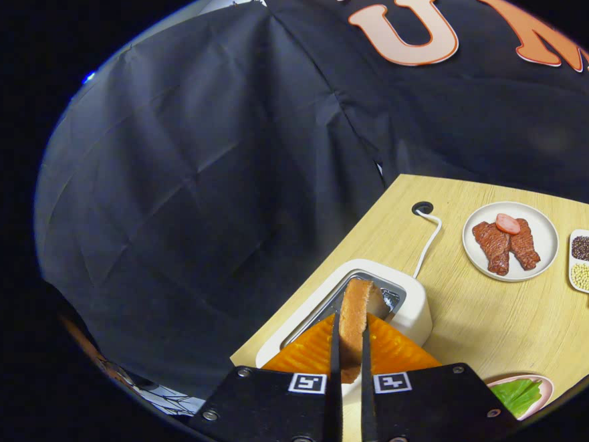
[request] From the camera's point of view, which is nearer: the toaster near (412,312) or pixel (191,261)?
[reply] The toaster near (412,312)
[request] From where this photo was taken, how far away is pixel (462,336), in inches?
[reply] 8.3 in
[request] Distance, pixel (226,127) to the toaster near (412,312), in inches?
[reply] 28.6 in
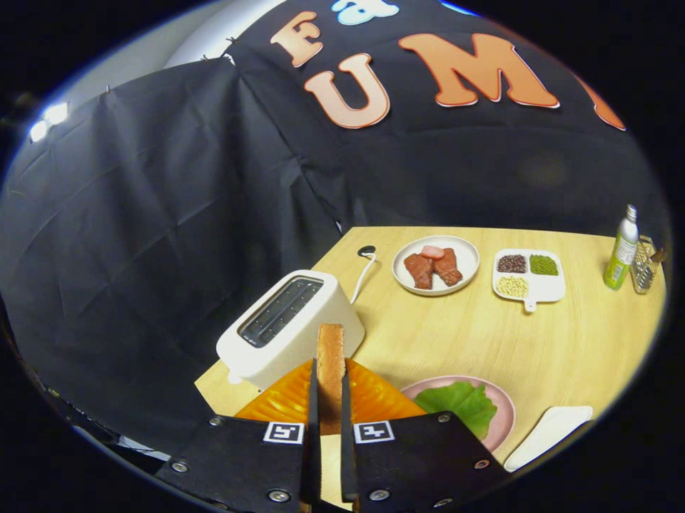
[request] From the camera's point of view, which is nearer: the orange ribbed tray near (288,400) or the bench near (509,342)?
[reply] The orange ribbed tray
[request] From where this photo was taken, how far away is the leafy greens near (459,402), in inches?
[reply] 8.8 in
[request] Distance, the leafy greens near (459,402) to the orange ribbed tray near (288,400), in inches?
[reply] 10.8 in
